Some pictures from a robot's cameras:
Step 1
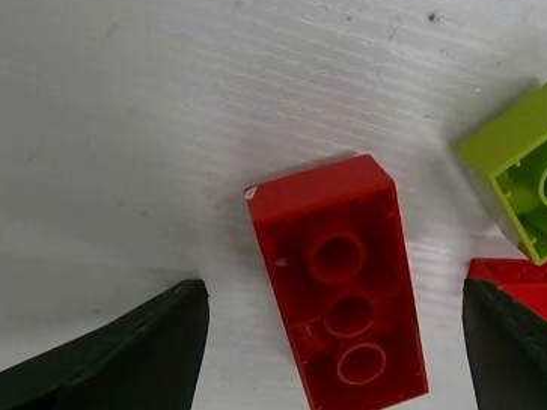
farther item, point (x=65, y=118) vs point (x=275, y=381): point (x=275, y=381)
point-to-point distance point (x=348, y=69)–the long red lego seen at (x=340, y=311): 57 mm
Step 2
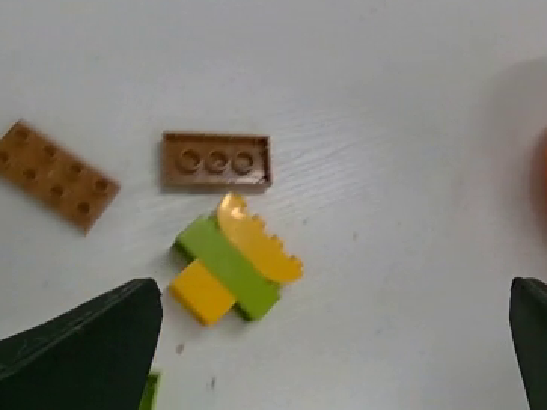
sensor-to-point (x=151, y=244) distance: 349 mm
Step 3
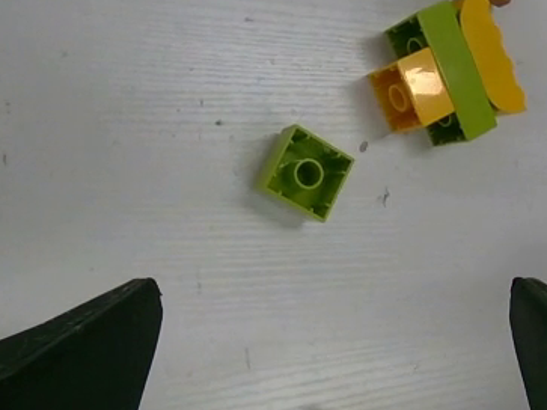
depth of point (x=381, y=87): 282 mm
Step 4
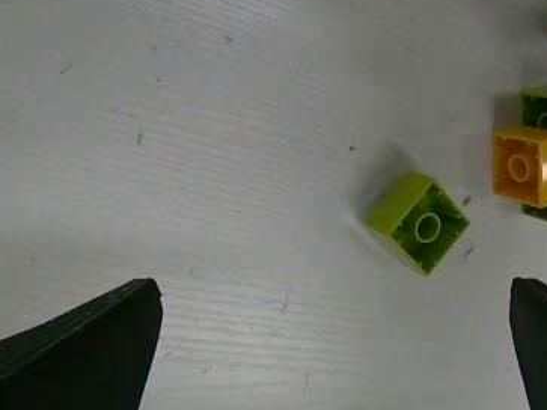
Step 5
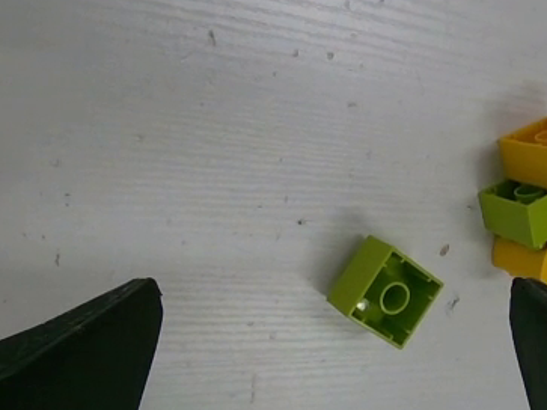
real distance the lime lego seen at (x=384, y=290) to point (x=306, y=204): 44 mm
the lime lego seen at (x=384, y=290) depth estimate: 220 mm
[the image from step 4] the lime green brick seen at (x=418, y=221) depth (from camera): 240 mm
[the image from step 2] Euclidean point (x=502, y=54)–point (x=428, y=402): 275 mm
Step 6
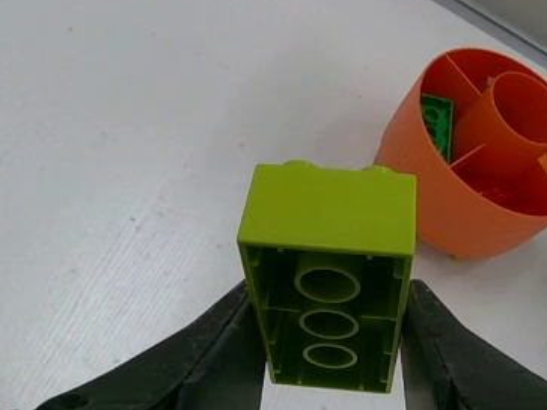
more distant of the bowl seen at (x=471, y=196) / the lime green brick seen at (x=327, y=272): the bowl
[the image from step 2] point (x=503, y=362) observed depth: 388 mm
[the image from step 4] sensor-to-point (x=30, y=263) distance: 209 mm
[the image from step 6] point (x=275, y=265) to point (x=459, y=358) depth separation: 35 mm
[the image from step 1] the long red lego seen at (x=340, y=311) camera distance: 142 mm
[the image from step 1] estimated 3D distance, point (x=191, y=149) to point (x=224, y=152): 7 mm
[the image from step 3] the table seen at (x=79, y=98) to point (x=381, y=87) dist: 134 mm
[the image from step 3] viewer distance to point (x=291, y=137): 254 mm
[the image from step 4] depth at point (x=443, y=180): 267 mm
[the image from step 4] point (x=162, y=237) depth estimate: 224 mm
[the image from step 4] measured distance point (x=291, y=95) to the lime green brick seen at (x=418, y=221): 72 mm
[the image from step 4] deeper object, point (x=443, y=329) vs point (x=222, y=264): point (x=443, y=329)
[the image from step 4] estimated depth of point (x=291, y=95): 230 mm
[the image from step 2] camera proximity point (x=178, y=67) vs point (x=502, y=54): point (x=178, y=67)
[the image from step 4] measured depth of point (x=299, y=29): 225 mm
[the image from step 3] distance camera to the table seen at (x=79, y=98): 251 mm
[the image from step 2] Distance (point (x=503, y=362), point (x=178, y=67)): 292 mm
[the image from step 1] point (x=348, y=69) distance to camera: 136 mm
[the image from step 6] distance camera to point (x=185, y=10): 512 mm
